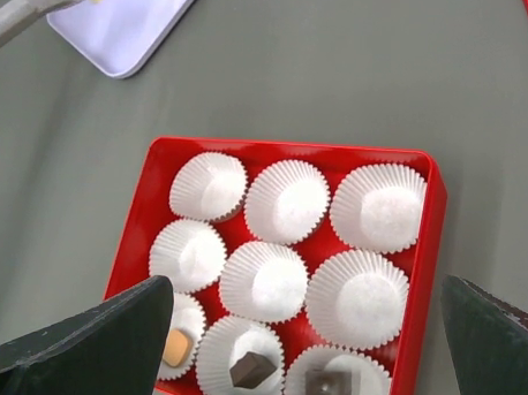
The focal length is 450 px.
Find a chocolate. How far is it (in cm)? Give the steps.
Position in the image: (254, 369)
Opposite edges: (233, 386), (265, 358)
Span in pixels = √((265 - 233)² + (386 - 358)²) = 43 px
Real span ≈ 3.1 cm
Depth = focal length × real span / span in pixels = 450 × 3.1 / 43 = 32.4 cm
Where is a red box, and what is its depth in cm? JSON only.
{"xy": [149, 214], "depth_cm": 39.7}
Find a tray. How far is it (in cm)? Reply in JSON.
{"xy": [115, 29], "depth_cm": 54.9}
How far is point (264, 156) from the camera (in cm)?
38.2
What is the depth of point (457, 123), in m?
0.358
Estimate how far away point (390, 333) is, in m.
0.315
